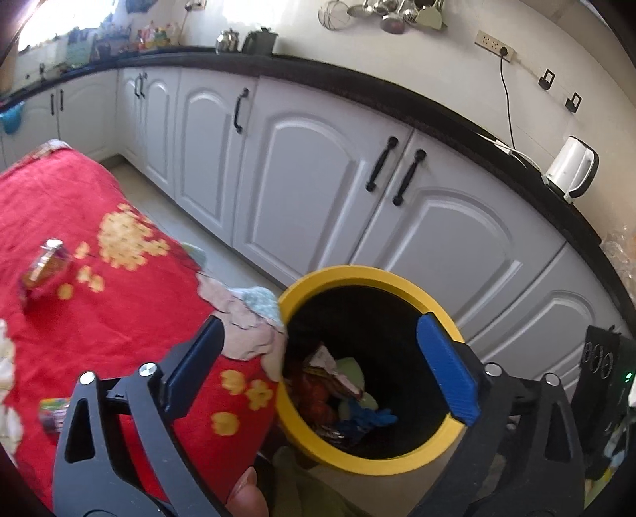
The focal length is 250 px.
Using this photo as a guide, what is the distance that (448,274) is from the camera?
1.622 ft

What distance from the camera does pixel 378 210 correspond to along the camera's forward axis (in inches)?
20.25

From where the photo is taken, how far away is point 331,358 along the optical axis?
1.298ft

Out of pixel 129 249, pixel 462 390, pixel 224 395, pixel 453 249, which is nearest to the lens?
pixel 462 390

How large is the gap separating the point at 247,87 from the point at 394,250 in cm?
55.3

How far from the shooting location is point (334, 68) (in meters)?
0.840

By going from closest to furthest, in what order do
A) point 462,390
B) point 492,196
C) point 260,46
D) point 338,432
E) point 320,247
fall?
point 462,390
point 338,432
point 492,196
point 320,247
point 260,46

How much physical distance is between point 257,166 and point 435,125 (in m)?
0.458

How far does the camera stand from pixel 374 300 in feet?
1.187

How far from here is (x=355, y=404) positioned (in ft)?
1.192

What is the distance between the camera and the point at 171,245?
0.662 feet

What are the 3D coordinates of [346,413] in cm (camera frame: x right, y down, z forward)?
(4.9, 26.7, 36.3)

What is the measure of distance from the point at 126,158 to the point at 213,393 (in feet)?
5.427

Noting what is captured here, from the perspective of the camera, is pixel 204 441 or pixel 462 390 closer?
pixel 462 390

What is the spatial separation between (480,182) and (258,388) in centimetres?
46.7

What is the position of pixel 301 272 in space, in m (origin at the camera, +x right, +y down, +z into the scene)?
(-0.050, 0.042, 0.741)

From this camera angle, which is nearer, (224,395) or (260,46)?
(224,395)

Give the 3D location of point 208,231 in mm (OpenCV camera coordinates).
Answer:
(-471, -114, 986)

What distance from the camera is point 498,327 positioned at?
47.8cm

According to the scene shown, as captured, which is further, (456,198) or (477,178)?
(456,198)

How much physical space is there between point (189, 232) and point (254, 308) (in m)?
0.911

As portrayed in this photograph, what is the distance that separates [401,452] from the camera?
201 mm

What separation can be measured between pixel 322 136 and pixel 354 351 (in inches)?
17.60
